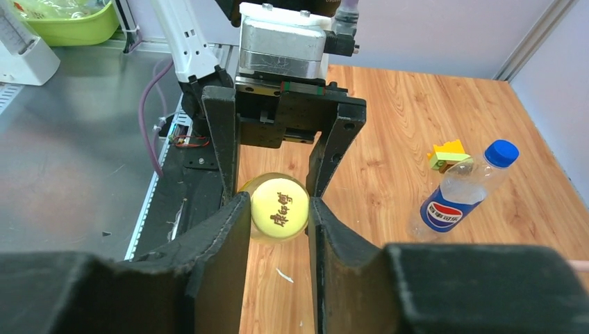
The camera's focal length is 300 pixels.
- If someone meant to list the blue cap located at (x=501, y=153) and the yellow cap located at (x=278, y=197) from left to right but mistakenly went right to left, which would they name first, the yellow cap located at (x=278, y=197) or the blue cap located at (x=501, y=153)?
- The blue cap.
- To make the blue cap located at (x=501, y=153) bump the yellow cap located at (x=278, y=197) by a sideways shove, should the shove go rightward or leftward, as the camera sees it?
- Leftward.
- Would the blue cap located at (x=501, y=153) need a longer hook than the yellow cap located at (x=278, y=197) to pull it in to the camera?
- Yes.
- Were both items moved onto the same ray from the camera without changing their distances, which would be the occluded one, the blue cap located at (x=501, y=153) or the yellow cap located at (x=278, y=197)?
- The blue cap.
